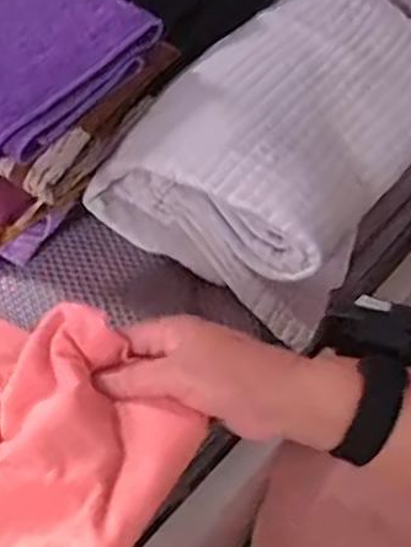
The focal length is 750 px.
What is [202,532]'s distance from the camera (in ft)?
1.843

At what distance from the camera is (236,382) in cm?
40.1

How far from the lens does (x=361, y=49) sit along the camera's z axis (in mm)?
548

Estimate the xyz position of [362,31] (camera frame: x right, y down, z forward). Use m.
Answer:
(0.110, -0.171, 0.552)

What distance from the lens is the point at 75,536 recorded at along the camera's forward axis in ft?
1.225

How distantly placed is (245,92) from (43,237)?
0.553 ft

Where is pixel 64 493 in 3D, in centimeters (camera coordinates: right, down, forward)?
(-7.3, 11.4, 38.2)

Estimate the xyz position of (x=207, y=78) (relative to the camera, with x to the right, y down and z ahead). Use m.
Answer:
(0.001, -0.130, 0.511)

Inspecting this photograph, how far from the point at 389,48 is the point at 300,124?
0.322 feet

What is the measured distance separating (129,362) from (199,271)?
107 mm

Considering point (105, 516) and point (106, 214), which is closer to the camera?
point (105, 516)

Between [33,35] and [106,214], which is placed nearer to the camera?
[33,35]

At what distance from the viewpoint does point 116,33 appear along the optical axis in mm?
477

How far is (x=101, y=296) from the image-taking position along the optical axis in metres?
0.510

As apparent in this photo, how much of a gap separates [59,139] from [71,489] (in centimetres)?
21.1

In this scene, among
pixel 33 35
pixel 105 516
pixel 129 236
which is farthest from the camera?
pixel 129 236

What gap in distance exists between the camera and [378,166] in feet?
1.778

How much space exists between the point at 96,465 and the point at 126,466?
0.016 metres

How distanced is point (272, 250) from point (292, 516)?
0.192 metres

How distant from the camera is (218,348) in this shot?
1.349 ft

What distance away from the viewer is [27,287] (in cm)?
51.3

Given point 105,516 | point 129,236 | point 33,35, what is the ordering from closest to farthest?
point 105,516 < point 33,35 < point 129,236
